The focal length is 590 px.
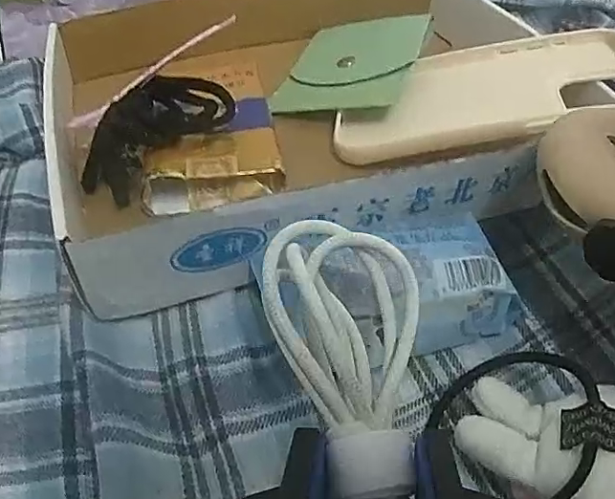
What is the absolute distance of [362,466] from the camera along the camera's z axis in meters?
0.111

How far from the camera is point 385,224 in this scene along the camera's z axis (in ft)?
0.670

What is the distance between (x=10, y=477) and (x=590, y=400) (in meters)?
0.166

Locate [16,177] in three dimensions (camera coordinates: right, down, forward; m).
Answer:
(-0.137, -0.036, 0.252)

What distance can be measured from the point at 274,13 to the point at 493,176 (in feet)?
0.595

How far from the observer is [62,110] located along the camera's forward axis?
0.783ft

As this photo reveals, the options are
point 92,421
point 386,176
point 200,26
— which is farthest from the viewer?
point 200,26

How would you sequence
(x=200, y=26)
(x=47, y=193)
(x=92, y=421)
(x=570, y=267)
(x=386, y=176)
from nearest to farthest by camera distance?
(x=92, y=421), (x=386, y=176), (x=570, y=267), (x=47, y=193), (x=200, y=26)

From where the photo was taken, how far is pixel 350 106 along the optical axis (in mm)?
262

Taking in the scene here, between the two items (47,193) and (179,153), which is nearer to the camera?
(179,153)

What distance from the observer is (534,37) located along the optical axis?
0.266 meters

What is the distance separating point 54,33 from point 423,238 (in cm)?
21.3

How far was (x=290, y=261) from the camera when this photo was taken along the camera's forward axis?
0.142 meters

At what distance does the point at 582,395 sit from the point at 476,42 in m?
0.232

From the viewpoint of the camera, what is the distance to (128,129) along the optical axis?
0.731ft

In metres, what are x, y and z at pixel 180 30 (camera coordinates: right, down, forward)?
(-0.072, -0.122, 0.307)

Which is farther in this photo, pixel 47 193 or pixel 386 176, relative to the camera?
pixel 47 193

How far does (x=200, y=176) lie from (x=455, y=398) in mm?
122

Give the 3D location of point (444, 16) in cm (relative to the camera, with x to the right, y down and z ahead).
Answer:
(8.3, -14.8, 34.3)

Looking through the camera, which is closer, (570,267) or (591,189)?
(591,189)

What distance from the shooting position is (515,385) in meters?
0.173

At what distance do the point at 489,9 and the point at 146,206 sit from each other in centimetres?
22.0

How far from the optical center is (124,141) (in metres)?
0.221
